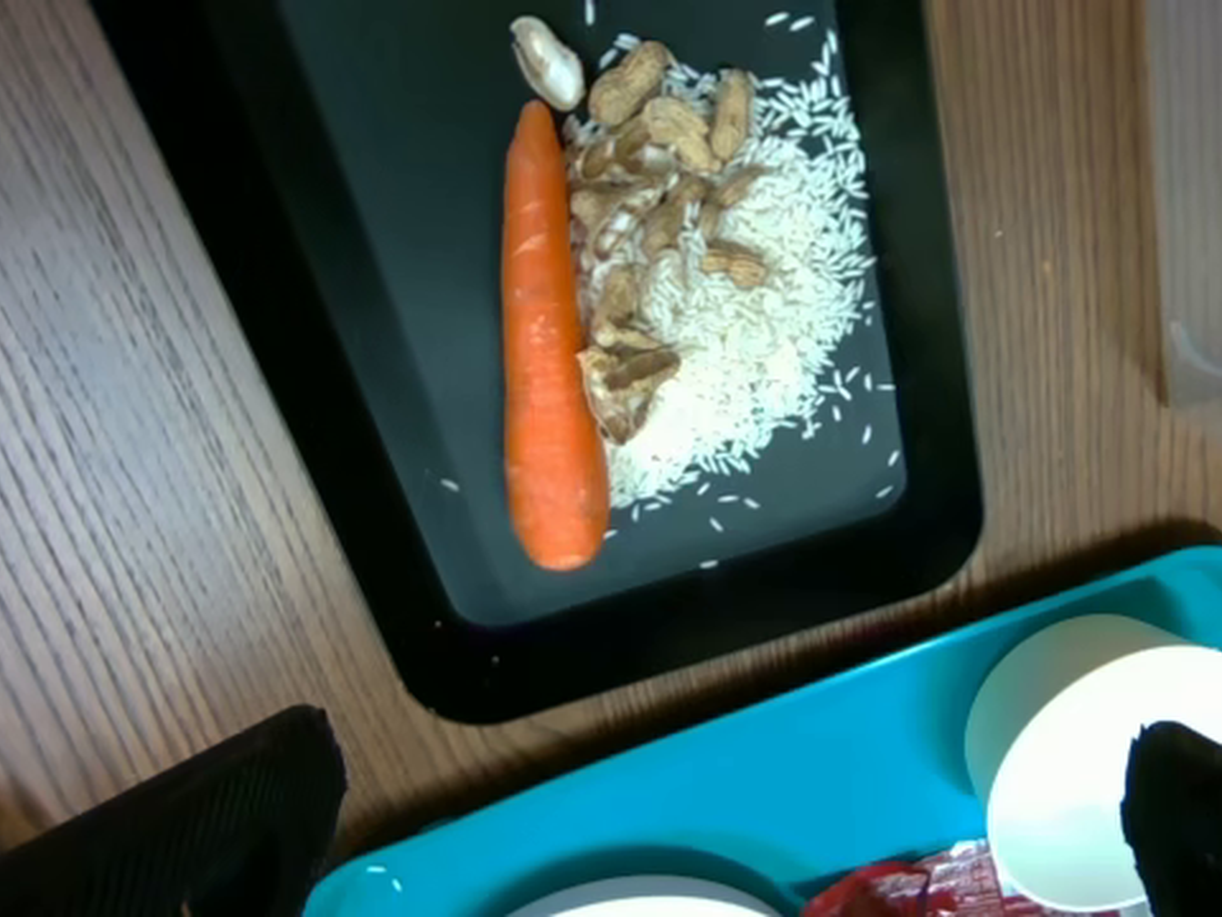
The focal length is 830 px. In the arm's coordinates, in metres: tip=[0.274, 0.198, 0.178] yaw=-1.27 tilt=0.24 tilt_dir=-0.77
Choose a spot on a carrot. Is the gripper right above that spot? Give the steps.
Carrot: pixel (556, 447)
Where the gripper would land: (616, 397)
Error right in the image ≈ -0.018 m
Error up in the image ≈ -0.013 m
Image right, in the arm's axes = (cos(yaw), sin(yaw)) = (cos(-1.27), sin(-1.27)) = (0.296, -0.955)
Image up, in the arm's axes = (-sin(yaw), cos(yaw)) = (0.955, 0.296)
Move = error right × image right + error up × image up = -0.018 × (0.296, -0.955) + (-0.013) × (0.955, 0.296) = (-0.018, 0.013) m
Target = tip + move = (0.274, 0.198) + (-0.018, 0.013) = (0.256, 0.211) m
Distance to move = √((-0.018)² + 0.013²) = 0.022 m
Lined up (within 0.02 m)? 0.022 ≥ 0.02, so no
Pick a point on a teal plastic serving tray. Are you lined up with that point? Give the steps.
Teal plastic serving tray: pixel (810, 788)
Where the gripper would land: (616, 397)
Error right in the image ≈ 0.075 m
Error up in the image ≈ -0.177 m
Image right, in the arm's axes = (cos(yaw), sin(yaw)) = (cos(-1.27), sin(-1.27)) = (0.296, -0.955)
Image up, in the arm's axes = (-sin(yaw), cos(yaw)) = (0.955, 0.296)
Move = error right × image right + error up × image up = 0.075 × (0.296, -0.955) + (-0.177) × (0.955, 0.296) = (-0.147, -0.124) m
Target = tip + move = (0.274, 0.198) + (-0.147, -0.124) = (0.127, 0.074) m
Distance to move = √((-0.147)² + (-0.124)²) = 0.192 m
Lined up (within 0.02 m)? 0.192 ≥ 0.02, so no
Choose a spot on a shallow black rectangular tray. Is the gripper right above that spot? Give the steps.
Shallow black rectangular tray: pixel (329, 105)
Where the gripper would land: (616, 397)
Error right in the image ≈ -0.074 m
Error up in the image ≈ 0.079 m
Image right, in the arm's axes = (cos(yaw), sin(yaw)) = (cos(-1.27), sin(-1.27)) = (0.296, -0.955)
Image up, in the arm's axes = (-sin(yaw), cos(yaw)) = (0.955, 0.296)
Move = error right × image right + error up × image up = -0.074 × (0.296, -0.955) + 0.079 × (0.955, 0.296) = (0.054, 0.094) m
Target = tip + move = (0.274, 0.198) + (0.054, 0.094) = (0.328, 0.292) m
Distance to move = √(0.054² + 0.094²) = 0.108 m
Lined up (within 0.02 m)? 0.108 ≥ 0.02, so no
